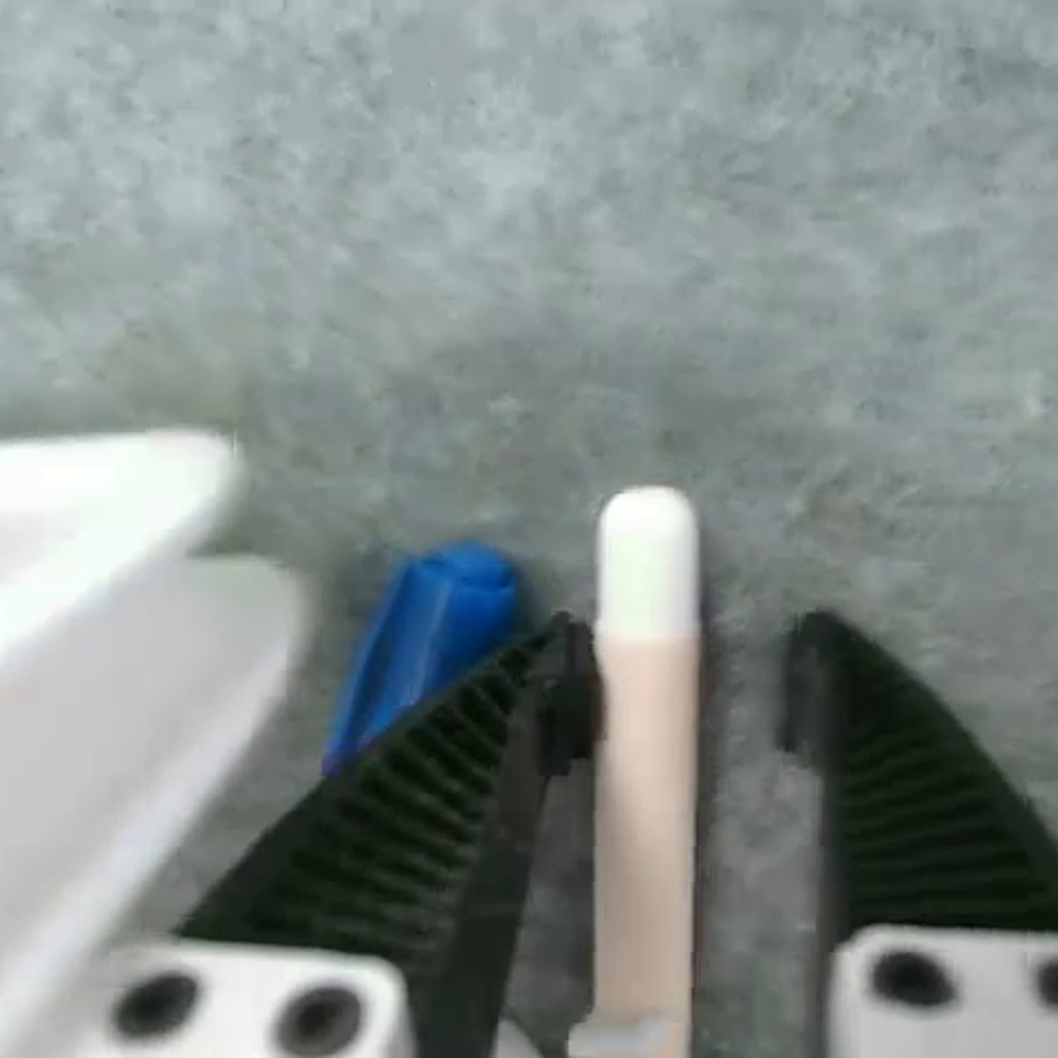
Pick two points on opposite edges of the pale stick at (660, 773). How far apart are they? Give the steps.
Physical span ~ 1.2 cm
Opposite edges: (595, 771), (696, 775)
Span in pixels = sqrt((696 - 595)**2 + (775 - 771)**2) = 101 px
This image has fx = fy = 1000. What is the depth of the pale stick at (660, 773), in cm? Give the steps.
Depth = focal length * physical span / span in pixels = 1000 * 1.2 / 101 = 11.9 cm
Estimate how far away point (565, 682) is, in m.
0.107
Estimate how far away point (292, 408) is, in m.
0.115
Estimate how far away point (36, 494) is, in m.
0.118
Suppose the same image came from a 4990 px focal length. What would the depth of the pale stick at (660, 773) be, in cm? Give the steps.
Depth = focal length * physical span / span in pixels = 4990 * 1.2 / 101 = 59.3 cm
